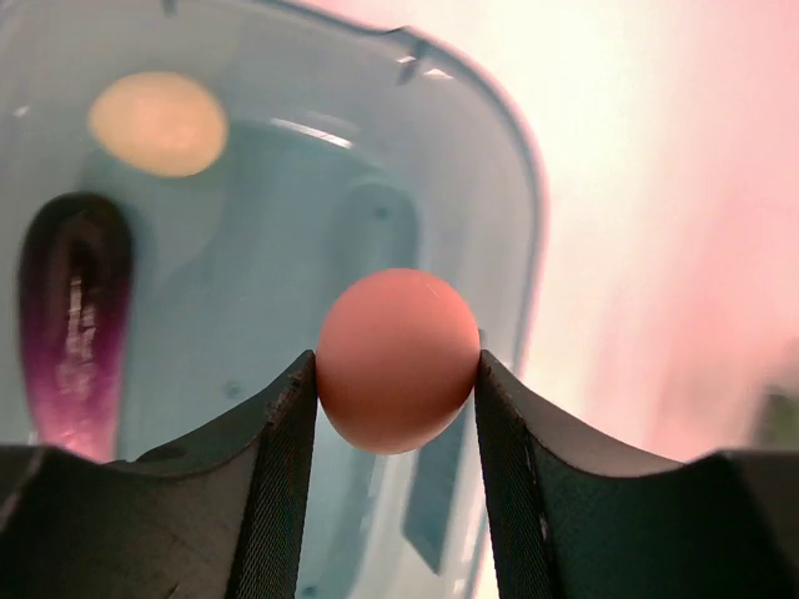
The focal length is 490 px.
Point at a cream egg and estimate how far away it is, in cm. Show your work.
Position in the image: (156, 122)
Edge pixels: (102, 92), (221, 152)
Size in pixels = √((221 - 102)² + (152 - 92)²) = 133 px
Physical size ≈ 6.1 cm
Depth = focal length · physical size / size in pixels = 490 · 6.1 / 133 = 22.5 cm
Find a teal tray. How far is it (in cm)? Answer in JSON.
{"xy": [537, 250], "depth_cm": 32.4}
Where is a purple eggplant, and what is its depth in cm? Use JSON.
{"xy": [73, 312], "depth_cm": 21.7}
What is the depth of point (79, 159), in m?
0.249
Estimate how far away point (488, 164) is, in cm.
31.0
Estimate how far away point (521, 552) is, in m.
0.089
